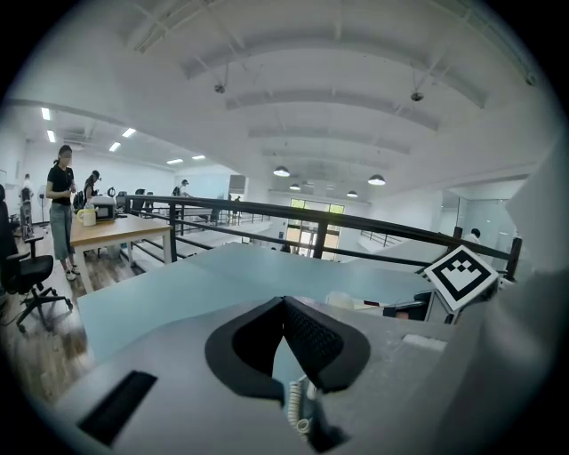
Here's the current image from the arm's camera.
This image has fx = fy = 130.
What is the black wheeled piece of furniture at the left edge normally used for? Sitting on
i need the depth for the black railing @ (x=356, y=221)
A rough figure will do. Use a full sentence. The distance from the camera to the black railing @ (x=356, y=221) is 0.8 m.
How much larger is the depth of pixel (x=289, y=147) than that of pixel (x=312, y=138)? A rough figure will do. Use a full sentence. In this image, pixel (x=289, y=147) is behind pixel (x=312, y=138) by roughly 0.9 m.
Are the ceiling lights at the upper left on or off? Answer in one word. On
camera to pixel (x=379, y=151) distance pls
A rough figure will do. Use a full sentence. The range from the camera to pixel (x=379, y=151) is 3.6 m.
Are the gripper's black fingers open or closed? The gripper's fingers look closed, with their tips meeting.
What margin of depth does pixel (x=231, y=131) have over pixel (x=263, y=210)? A rough figure will do. Use a full sentence. From the viewpoint, pixel (x=231, y=131) is farther than pixel (x=263, y=210) by approximately 2.6 m.
